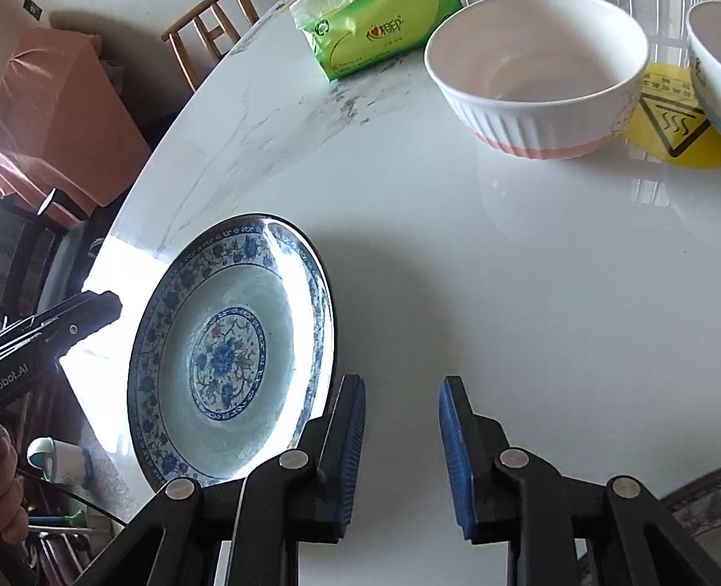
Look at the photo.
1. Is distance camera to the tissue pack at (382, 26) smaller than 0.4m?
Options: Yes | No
Yes
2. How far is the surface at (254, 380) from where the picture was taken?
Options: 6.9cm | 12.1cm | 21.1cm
21.1cm
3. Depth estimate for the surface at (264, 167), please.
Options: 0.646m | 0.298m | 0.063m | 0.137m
0.298m
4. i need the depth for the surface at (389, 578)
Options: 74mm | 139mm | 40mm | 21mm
139mm
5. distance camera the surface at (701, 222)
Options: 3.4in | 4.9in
4.9in
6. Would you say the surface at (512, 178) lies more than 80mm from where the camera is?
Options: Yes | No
Yes
